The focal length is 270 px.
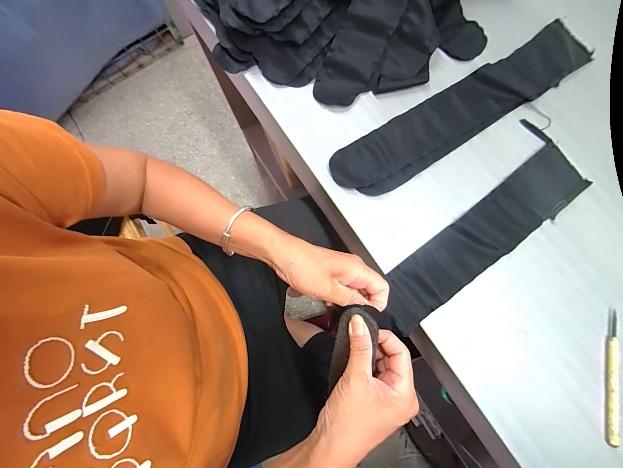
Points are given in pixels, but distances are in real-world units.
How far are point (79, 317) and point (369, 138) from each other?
0.365 m

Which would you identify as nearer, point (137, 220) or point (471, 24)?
point (471, 24)

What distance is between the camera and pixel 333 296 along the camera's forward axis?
277 millimetres

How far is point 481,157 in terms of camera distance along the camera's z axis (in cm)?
37.5

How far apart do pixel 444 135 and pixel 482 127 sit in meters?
0.056

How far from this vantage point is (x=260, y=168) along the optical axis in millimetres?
1157

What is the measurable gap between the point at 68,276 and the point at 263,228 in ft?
0.530

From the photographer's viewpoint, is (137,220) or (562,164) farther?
(137,220)

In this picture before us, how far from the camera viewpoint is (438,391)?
2.570ft

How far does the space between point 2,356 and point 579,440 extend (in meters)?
0.527

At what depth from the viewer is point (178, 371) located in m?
0.273

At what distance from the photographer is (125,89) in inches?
48.73

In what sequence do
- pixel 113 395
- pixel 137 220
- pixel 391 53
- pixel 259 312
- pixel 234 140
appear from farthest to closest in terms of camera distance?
pixel 234 140
pixel 137 220
pixel 259 312
pixel 391 53
pixel 113 395

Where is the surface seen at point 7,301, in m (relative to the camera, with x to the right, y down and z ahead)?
(-0.181, 0.040, 0.163)

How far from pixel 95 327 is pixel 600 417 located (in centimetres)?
52.1

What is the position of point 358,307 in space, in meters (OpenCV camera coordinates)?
(0.049, 0.076, 0.280)

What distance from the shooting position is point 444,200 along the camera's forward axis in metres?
0.365

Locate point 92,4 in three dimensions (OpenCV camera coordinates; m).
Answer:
(-0.729, -0.765, 0.911)

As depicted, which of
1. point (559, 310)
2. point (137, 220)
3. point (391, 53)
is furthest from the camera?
point (137, 220)

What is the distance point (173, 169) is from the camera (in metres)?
0.338

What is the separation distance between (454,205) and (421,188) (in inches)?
1.89

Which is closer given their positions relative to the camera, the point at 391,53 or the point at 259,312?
the point at 391,53

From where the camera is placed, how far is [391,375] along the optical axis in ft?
0.851
